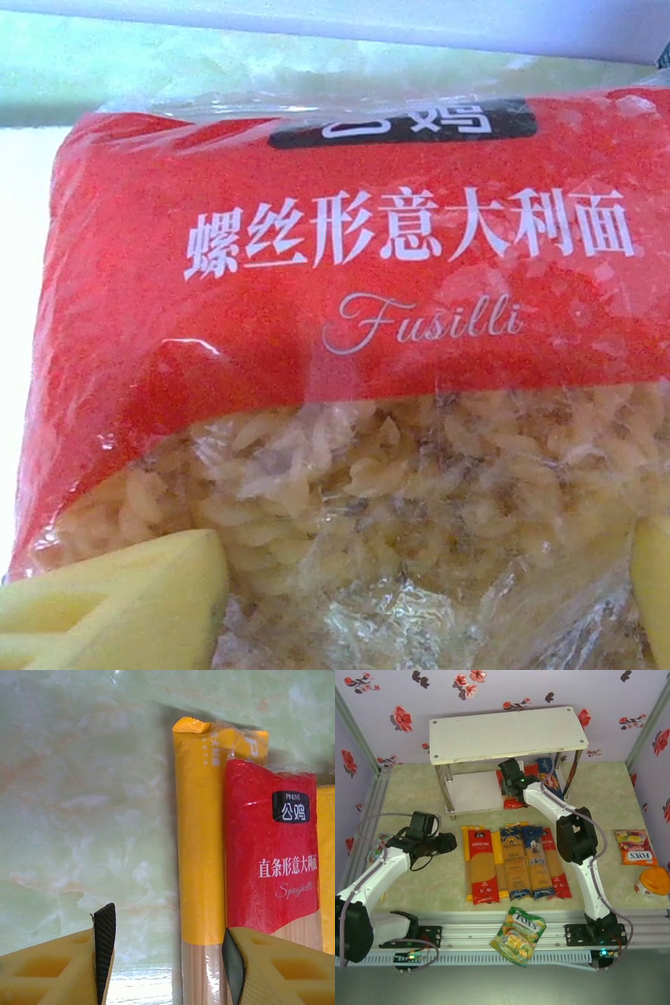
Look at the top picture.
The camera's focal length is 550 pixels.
[request] Say whether the red fusilli bag at (x=414, y=279) is less than 100mm from the pincer tips. Return a boolean.
[reply] true
